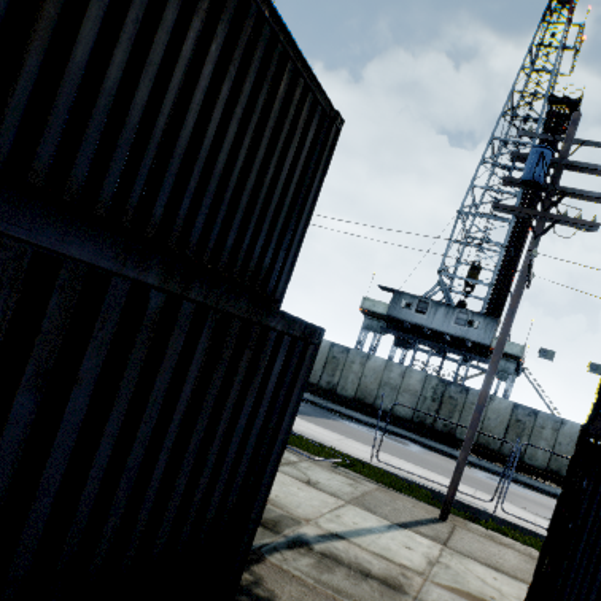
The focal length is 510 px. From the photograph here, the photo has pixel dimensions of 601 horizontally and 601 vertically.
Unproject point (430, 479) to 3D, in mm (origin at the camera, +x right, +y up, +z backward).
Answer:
(3866, -5311, -14397)

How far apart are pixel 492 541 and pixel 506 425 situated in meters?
16.7

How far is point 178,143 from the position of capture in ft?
16.2

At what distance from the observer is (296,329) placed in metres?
4.75

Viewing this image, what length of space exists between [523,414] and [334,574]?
876 inches

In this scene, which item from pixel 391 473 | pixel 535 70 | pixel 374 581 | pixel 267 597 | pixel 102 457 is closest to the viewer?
pixel 102 457

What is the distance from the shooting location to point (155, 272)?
2.99 meters

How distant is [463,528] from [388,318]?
76.5ft

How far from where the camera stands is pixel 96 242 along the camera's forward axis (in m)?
2.60

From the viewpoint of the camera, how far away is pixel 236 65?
17.6 ft

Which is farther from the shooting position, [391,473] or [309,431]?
[309,431]

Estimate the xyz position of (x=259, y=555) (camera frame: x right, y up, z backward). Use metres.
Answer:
(-0.51, -3.33, -6.43)

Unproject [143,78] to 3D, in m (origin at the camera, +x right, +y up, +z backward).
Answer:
(-1.25, 1.79, -4.45)

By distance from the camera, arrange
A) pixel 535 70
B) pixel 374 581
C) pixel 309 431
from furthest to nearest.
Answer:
pixel 535 70
pixel 309 431
pixel 374 581

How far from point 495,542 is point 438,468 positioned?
9.10m

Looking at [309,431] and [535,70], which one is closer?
[309,431]

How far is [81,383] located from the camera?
2745 mm

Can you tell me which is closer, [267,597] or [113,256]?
[113,256]

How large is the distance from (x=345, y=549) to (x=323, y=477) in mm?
3941

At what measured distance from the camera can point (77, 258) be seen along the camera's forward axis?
8.28ft

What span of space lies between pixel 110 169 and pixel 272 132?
94.2 inches

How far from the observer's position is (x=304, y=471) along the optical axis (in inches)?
452

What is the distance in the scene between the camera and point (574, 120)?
1166 cm
